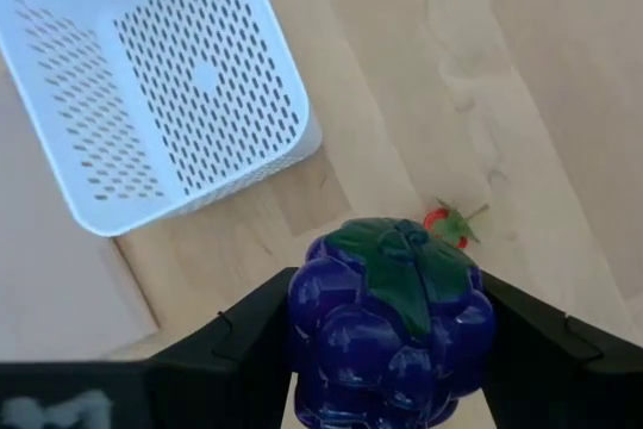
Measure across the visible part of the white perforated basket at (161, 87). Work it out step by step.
Real size ≈ 16.8 cm
Opposite edges: (34, 127), (277, 26)
Size in pixels = √((277 − 34)² + (127 − 26)²) = 263 px
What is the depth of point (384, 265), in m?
0.09
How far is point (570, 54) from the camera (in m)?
0.26
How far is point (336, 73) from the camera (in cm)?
28.4
